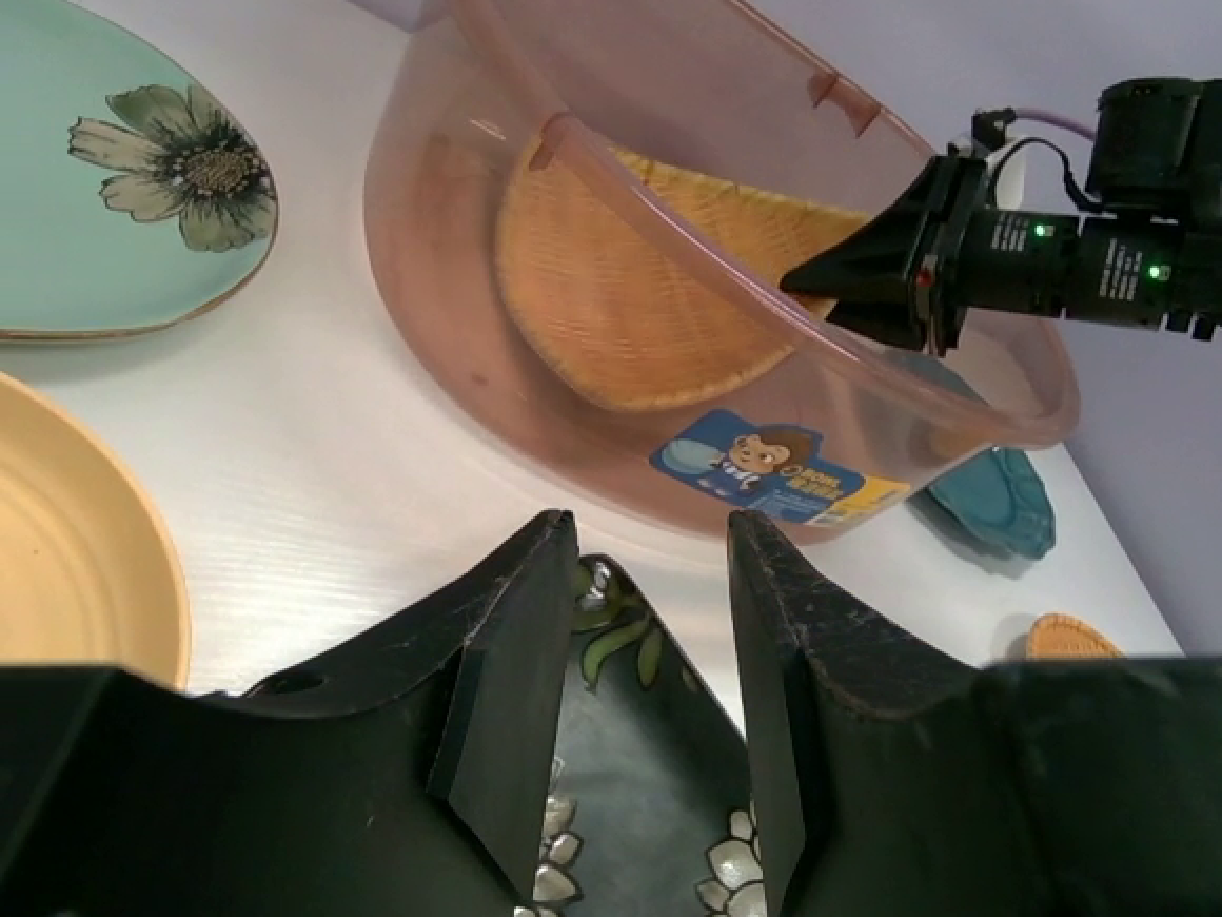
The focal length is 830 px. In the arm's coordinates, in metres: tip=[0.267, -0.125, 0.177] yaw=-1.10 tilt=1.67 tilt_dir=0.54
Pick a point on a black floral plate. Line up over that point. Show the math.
Black floral plate: at (647, 844)
Spot straight below the gripper: (329, 831)
Offset right in the picture ≈ 0.110 m
Offset up in the picture ≈ 0.016 m
Picture right, in the arm's axes = (cos(yaw), sin(yaw)) = (cos(-1.10), sin(-1.10)) = (0.454, -0.891)
Picture up, in the arm's axes = (-sin(yaw), cos(yaw)) = (0.891, 0.454)
Move = offset right × picture right + offset up × picture up = 0.110 × (0.454, -0.891) + 0.016 × (0.891, 0.454) = (0.064, -0.091) m
New position = tip + move = (0.267, -0.125) + (0.064, -0.091) = (0.331, -0.216) m
Length of the move = √(0.064² + (-0.091)²) = 0.111 m
Lined up already (within 0.02 m)? 0.111 ≥ 0.02, so no
